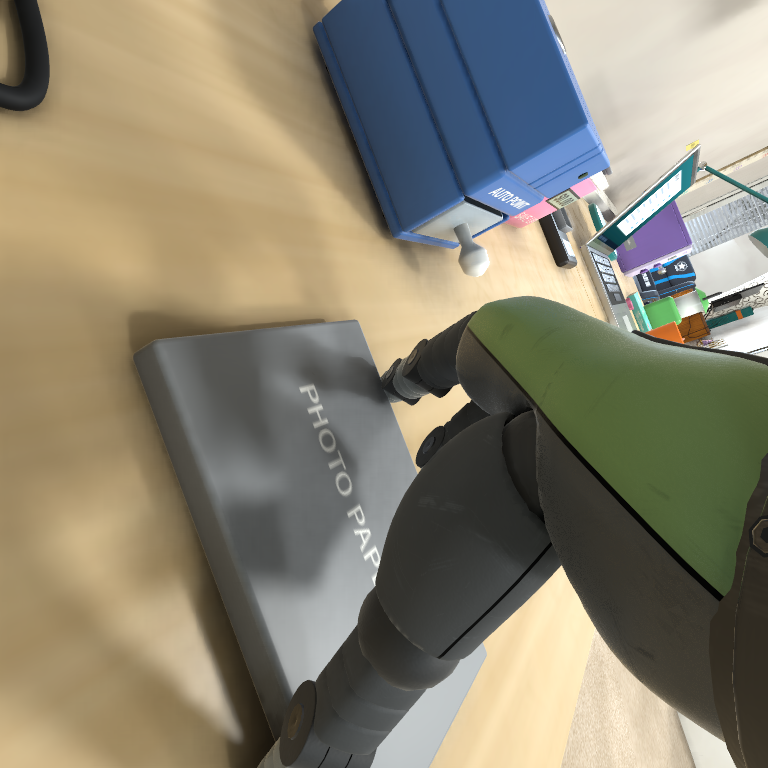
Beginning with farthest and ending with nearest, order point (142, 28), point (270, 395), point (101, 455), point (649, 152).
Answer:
point (649, 152) → point (142, 28) → point (270, 395) → point (101, 455)

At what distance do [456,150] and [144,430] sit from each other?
0.683ft

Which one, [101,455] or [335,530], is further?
[335,530]

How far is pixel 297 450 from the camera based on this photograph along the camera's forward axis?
0.162 meters

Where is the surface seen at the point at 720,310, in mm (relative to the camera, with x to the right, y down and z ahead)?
(3499, -764, 5392)

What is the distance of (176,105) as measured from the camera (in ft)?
0.614

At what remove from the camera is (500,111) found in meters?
0.250

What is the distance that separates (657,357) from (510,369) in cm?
3.1

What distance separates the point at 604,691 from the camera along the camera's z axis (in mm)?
2370

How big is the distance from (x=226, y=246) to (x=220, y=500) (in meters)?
0.095

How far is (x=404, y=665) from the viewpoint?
0.323 ft

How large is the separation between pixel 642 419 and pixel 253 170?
0.632ft

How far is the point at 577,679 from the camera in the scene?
1.012 feet

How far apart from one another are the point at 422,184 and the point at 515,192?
5.5 cm

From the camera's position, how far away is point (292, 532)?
149 mm

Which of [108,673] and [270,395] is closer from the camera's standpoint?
[108,673]

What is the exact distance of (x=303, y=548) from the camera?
0.150 m

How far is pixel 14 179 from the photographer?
129mm

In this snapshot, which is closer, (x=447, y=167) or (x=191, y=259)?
(x=191, y=259)

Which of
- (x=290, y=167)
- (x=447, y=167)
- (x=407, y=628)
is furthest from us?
(x=447, y=167)

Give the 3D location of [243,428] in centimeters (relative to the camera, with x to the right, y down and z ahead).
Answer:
(-4.0, 1.3, 14.7)

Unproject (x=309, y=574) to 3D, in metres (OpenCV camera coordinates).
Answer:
(-0.021, 0.055, 0.149)

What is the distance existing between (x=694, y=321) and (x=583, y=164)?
5418 mm
